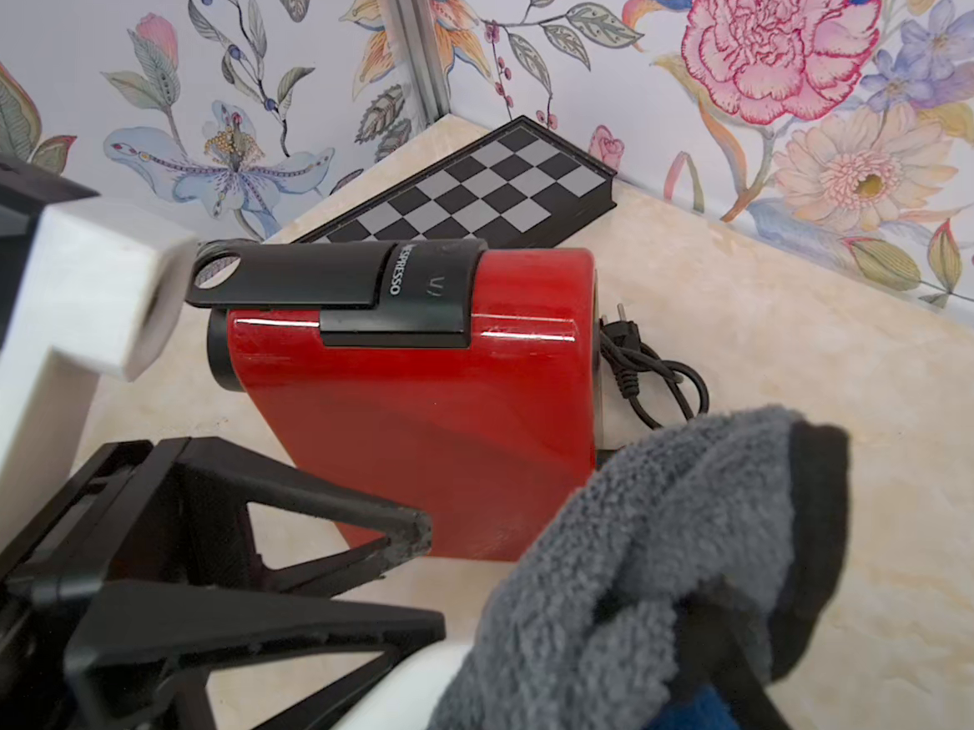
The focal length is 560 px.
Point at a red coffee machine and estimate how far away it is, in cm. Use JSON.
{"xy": [406, 356], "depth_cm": 26.3}
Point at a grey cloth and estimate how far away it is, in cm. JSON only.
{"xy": [685, 513], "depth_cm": 8.5}
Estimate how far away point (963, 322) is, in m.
0.50
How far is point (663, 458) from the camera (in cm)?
9.0
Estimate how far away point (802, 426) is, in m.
0.09
